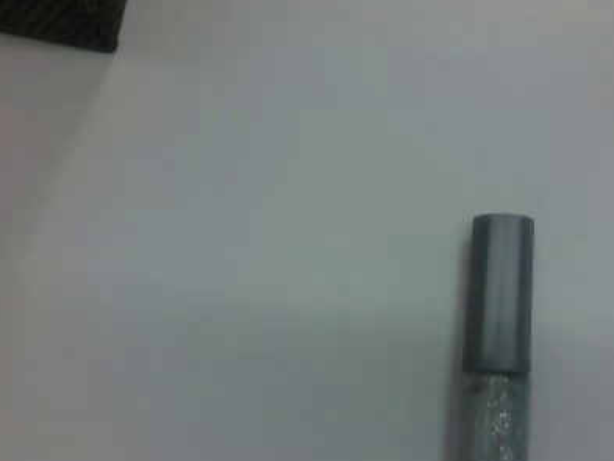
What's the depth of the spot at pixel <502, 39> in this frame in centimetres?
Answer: 21.8
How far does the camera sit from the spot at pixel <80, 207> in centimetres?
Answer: 21.6
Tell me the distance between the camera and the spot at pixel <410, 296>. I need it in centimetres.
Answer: 21.0
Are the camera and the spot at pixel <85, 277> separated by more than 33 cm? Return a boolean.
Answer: false
